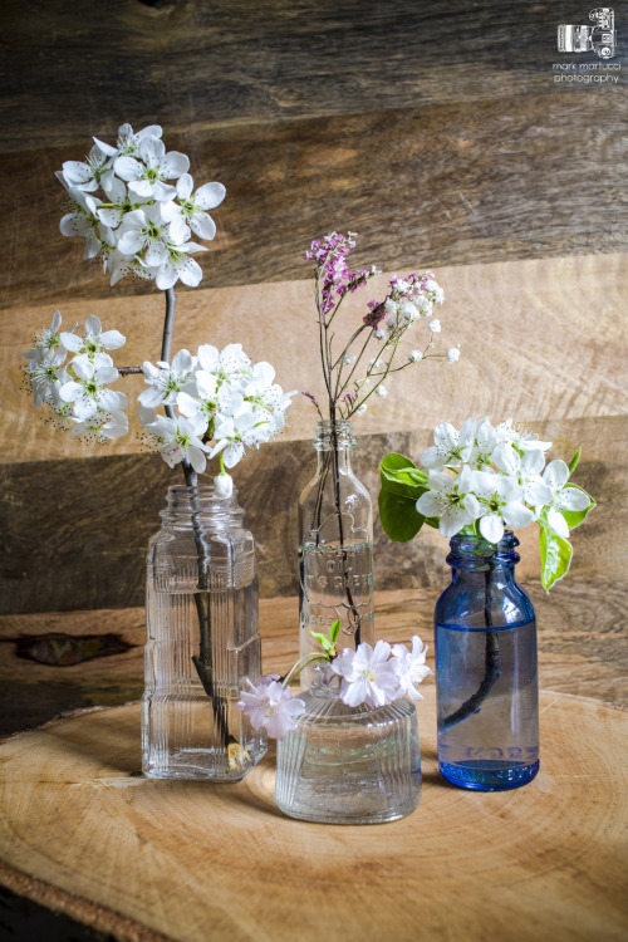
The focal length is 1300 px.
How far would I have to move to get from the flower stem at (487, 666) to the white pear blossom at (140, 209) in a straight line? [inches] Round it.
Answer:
Roughly 11 in.
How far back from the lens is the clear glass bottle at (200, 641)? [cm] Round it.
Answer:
Roughly 65 cm.
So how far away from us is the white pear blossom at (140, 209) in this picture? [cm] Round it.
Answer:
Roughly 61 cm.
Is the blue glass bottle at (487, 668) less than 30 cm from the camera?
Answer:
No.
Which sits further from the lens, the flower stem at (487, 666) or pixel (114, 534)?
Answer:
Pixel (114, 534).
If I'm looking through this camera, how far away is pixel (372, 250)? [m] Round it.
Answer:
Roughly 0.83 m.
